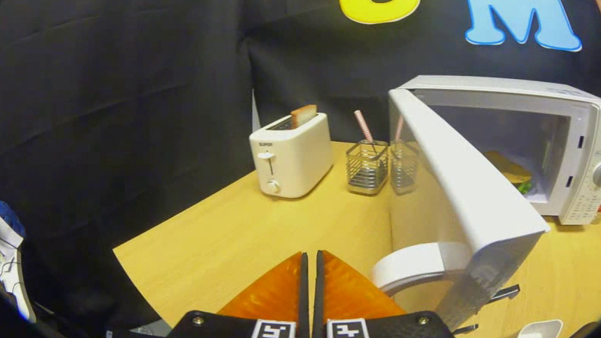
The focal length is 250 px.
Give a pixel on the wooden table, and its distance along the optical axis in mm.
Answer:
(217, 245), 447 mm

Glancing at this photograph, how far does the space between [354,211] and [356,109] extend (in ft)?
1.60

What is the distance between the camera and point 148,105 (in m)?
0.68

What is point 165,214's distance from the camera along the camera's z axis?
783mm

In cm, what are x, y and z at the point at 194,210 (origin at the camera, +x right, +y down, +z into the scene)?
(-26.3, 11.9, 57.5)

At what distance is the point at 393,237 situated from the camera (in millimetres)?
363

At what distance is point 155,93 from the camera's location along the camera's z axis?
2.249 ft

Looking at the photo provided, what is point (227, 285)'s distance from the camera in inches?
13.70

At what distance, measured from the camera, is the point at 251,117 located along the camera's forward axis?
1.05m

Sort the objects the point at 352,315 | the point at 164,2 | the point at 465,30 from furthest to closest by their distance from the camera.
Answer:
the point at 164,2 → the point at 465,30 → the point at 352,315

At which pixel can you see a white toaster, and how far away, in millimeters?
(291,155), 504 millimeters

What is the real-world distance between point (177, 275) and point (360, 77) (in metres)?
0.80

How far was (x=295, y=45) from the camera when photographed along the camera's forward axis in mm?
844

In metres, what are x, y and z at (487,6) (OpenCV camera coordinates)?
(0.501, -0.498, 0.386)

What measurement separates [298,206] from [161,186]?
516 millimetres

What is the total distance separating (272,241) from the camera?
0.45 m

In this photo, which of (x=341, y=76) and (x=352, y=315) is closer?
(x=352, y=315)

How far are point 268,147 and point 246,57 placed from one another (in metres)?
0.69
